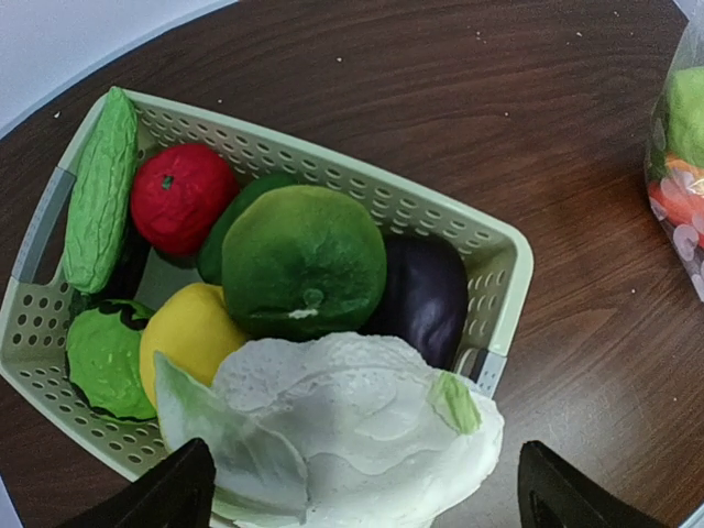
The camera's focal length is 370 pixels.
- If I drag the bumpy green gourd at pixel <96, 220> straight away from the round green toy fruit at pixel <304, 253>, which way does it move in the image, left or right?
- Left
- If the two objects switched spots, which would shift left in the camera's view, the round green toy fruit at pixel <304, 253> or the bumpy green gourd?
- The round green toy fruit
